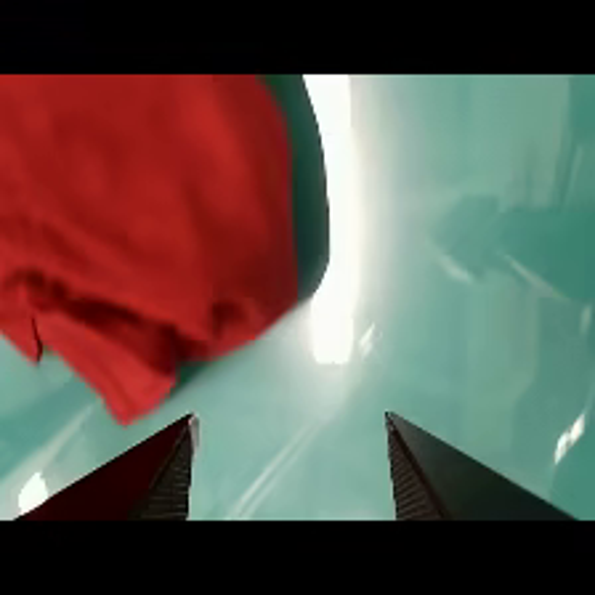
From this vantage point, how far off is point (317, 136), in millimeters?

273

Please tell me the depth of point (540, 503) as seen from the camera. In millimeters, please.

112

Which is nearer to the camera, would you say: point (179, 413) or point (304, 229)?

point (304, 229)

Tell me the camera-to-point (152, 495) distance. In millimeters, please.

131

